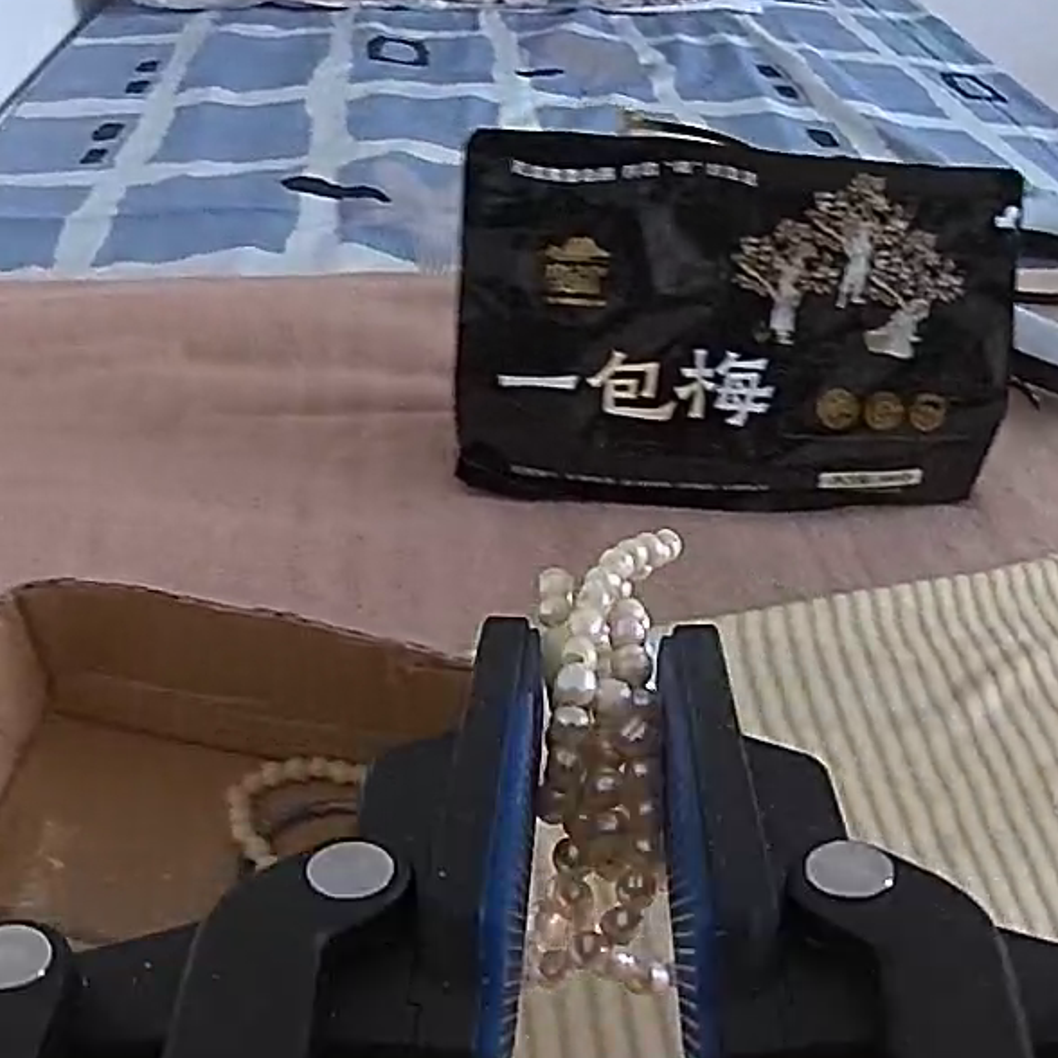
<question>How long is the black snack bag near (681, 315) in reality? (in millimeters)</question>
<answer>around 230 millimeters</answer>
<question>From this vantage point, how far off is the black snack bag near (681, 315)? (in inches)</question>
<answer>I'd say 17.5 inches.</answer>
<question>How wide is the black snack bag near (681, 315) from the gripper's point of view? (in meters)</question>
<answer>0.150 meters, roughly.</answer>
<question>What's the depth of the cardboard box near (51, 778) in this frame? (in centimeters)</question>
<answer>The cardboard box near (51, 778) sits about 30.7 centimeters away.</answer>
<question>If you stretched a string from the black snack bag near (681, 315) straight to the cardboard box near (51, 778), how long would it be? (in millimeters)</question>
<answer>My estimate is 292 millimeters.</answer>
